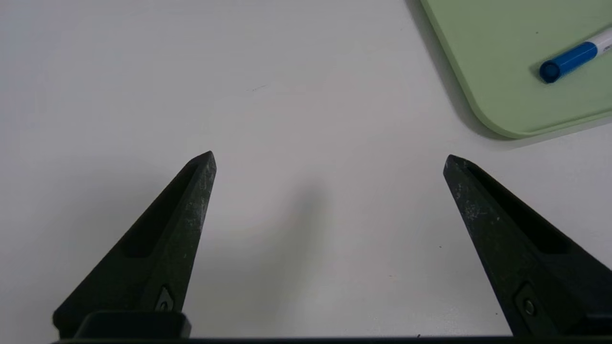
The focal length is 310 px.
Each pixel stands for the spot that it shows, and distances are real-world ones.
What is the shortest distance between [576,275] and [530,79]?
0.23 metres

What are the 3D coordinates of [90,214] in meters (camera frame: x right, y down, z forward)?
(-0.145, 0.027, 0.206)

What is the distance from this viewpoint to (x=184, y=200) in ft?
0.30

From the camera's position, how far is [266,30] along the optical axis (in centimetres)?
25.2

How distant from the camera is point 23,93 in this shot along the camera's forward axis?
23.1 cm

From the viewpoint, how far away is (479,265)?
0.20 meters

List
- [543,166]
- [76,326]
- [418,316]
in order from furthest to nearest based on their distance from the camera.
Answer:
[543,166]
[418,316]
[76,326]

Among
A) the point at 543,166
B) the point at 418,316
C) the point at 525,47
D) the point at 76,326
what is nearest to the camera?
the point at 76,326

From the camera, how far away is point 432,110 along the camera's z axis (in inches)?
9.18

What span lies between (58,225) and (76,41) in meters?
0.15

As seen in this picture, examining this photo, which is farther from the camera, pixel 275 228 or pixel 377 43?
pixel 377 43

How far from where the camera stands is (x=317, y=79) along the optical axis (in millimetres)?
239

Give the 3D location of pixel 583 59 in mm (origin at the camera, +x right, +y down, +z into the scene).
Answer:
(210, -87, 231)

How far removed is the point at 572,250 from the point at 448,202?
0.14 m

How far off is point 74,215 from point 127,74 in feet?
0.37

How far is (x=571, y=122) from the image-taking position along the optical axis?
22.1cm

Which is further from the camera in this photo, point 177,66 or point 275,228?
point 177,66

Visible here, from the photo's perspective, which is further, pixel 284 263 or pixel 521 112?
pixel 521 112

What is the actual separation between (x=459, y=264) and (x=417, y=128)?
99 millimetres

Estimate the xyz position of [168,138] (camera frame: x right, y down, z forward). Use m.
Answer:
(-0.099, -0.026, 0.223)

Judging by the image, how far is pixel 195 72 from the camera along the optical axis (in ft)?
0.79

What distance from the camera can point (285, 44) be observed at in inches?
9.78

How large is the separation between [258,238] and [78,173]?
5.35 inches
